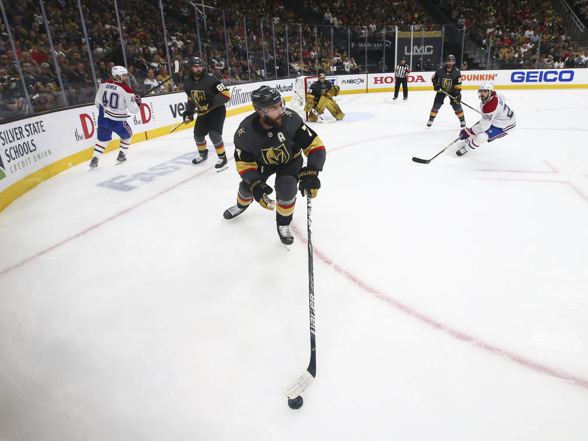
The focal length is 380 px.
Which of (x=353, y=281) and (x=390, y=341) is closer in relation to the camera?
(x=390, y=341)

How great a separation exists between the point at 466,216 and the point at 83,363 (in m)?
3.03

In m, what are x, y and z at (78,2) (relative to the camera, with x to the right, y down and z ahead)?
(-3.46, -3.52, 6.30)

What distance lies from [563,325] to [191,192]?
362 cm

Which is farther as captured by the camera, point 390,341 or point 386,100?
point 386,100

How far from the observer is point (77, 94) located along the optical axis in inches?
238

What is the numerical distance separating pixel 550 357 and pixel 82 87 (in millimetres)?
7005

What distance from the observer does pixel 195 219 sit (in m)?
3.56

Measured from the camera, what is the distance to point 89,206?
158 inches

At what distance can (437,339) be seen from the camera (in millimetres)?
1883

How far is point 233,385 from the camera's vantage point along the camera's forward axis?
5.59 feet

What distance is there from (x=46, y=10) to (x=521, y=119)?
880cm

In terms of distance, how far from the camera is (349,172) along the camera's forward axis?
4.85 meters

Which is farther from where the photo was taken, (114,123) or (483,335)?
(114,123)

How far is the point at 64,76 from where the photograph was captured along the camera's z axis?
237 inches

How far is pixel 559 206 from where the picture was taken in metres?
3.39

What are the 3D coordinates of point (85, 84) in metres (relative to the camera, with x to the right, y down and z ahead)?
(-3.40, -2.23, 6.38)

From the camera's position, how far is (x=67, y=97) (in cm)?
583

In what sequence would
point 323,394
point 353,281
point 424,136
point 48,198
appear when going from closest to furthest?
1. point 323,394
2. point 353,281
3. point 48,198
4. point 424,136

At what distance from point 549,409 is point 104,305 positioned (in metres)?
2.35

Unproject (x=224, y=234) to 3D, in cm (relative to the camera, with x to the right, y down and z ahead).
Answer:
(-58, 12, 323)

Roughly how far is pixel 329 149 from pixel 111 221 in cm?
356

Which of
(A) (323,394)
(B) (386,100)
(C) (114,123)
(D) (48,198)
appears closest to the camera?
(A) (323,394)
